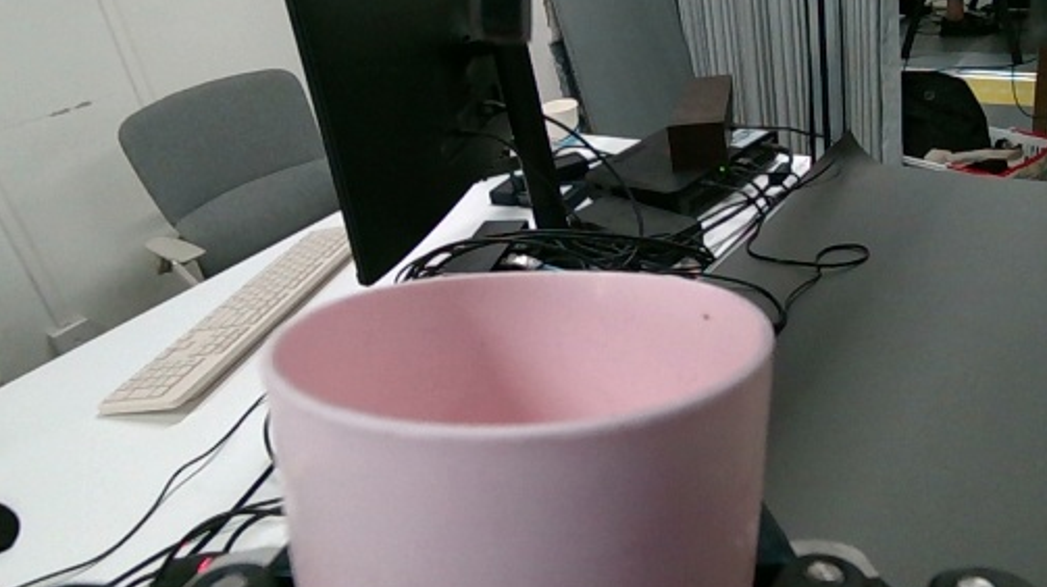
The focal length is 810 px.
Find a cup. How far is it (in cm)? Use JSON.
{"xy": [521, 454], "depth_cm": 7.8}
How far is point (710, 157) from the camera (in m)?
1.15
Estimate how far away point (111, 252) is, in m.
2.12
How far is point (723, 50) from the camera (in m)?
2.54
